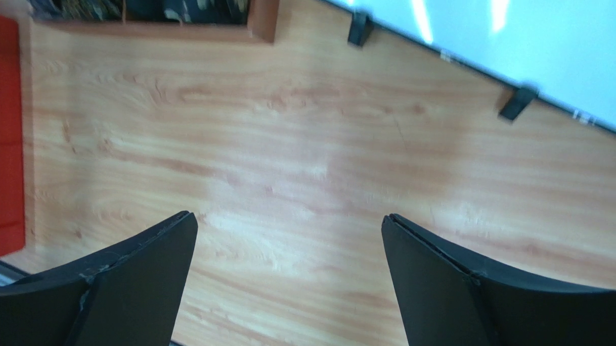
Is the whiteboard located at (x=508, y=40) sitting left or right of the fingertips?
A. right
B. left
A.
How far in front of the end effector tip, along its axis, is the whiteboard located at (x=508, y=40)?
A. 16.2 centimetres
B. 7.6 centimetres
A.
